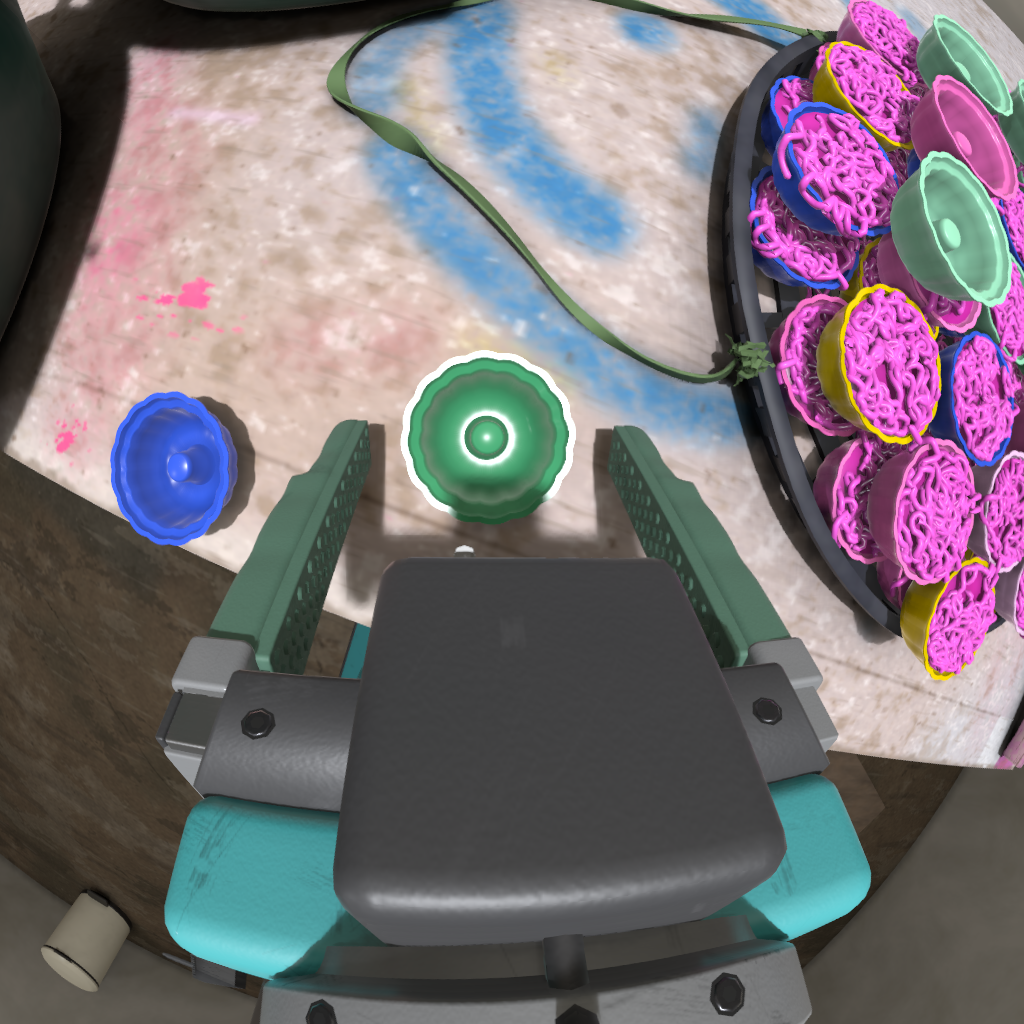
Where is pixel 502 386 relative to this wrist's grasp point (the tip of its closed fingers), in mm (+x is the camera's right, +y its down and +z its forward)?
(3, -25, 21)

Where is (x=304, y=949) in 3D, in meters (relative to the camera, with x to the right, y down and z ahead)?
(-0.020, 0.041, 0.032)

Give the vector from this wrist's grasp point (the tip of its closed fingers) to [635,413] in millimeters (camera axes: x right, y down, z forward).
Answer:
(57, -17, 33)

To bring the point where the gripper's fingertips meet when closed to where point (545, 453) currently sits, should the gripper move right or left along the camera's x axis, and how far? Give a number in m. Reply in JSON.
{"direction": "right", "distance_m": 0.019}

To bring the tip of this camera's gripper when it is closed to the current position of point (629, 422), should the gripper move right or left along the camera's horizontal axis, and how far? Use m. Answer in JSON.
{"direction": "right", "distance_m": 0.055}

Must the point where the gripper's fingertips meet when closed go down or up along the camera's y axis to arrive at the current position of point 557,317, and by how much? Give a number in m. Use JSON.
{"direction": "up", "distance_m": 0.055}

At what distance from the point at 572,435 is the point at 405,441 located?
5.7cm

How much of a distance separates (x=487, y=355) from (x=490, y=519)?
5.6 cm

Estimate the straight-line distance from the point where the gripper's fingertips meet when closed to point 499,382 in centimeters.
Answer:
3.1

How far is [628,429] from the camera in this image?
0.161 m

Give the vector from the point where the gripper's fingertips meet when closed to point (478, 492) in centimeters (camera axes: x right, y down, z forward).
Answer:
(-0.6, 1.5, 2.4)

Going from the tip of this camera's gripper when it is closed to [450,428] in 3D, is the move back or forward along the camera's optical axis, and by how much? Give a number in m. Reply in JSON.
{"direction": "forward", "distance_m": 0.027}

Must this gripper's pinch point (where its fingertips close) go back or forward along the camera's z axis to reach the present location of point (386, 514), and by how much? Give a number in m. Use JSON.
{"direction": "forward", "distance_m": 0.031}

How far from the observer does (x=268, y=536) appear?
103 mm

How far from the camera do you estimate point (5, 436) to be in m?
0.174

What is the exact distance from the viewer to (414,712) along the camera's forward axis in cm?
3.5

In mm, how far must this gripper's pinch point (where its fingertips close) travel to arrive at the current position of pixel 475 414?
31

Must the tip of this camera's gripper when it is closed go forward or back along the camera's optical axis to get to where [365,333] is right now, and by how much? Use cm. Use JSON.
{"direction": "forward", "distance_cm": 1.9}

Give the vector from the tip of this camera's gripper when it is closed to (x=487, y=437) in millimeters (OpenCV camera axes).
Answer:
(-2, -4, 11)
